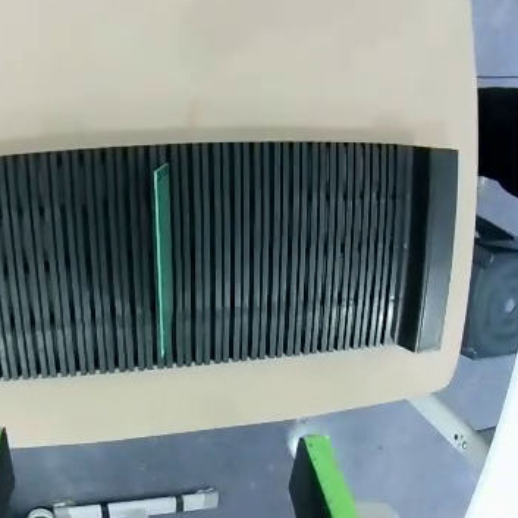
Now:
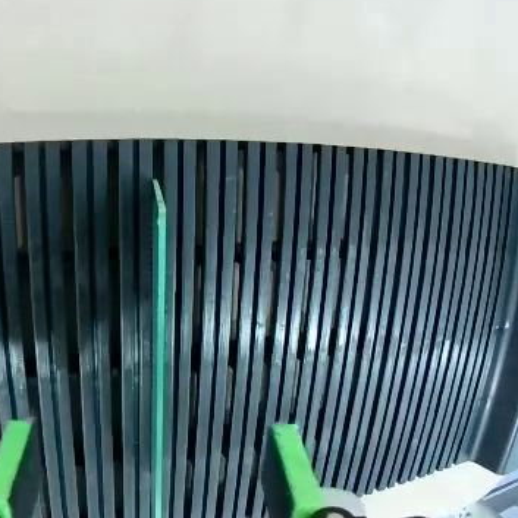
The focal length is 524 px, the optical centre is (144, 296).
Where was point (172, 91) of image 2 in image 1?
[178, 118]
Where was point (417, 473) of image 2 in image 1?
[351, 346]
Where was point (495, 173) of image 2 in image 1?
[381, 149]
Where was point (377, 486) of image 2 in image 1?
[320, 349]
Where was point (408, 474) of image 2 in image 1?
[343, 344]
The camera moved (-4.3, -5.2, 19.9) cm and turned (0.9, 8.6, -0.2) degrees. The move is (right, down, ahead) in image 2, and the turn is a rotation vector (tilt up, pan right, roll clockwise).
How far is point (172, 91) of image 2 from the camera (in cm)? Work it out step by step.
Same point in image 1: (178, 118)
Lens distortion: too large to triangulate
Depth ≈ 19.6 cm
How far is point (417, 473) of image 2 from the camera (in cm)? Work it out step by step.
Same point in image 1: (351, 346)
Lens distortion: too large to triangulate
Depth ≈ 26.8 cm
